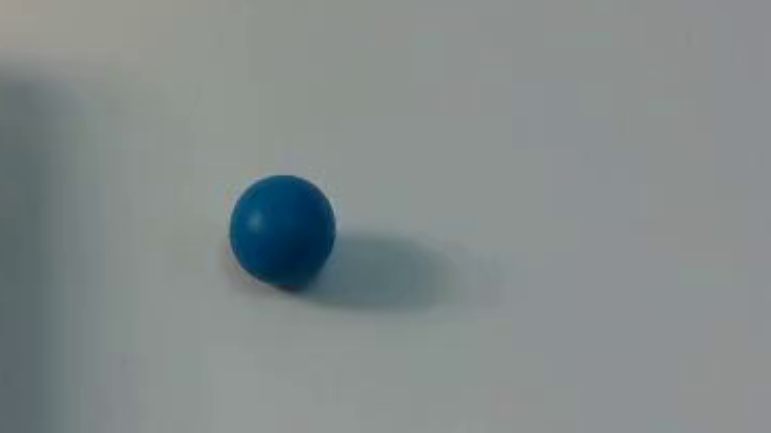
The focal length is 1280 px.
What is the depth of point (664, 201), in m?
0.536
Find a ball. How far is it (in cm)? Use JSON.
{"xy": [281, 229], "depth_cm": 47.5}
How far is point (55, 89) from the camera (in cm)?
57.4
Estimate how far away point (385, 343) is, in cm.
48.4
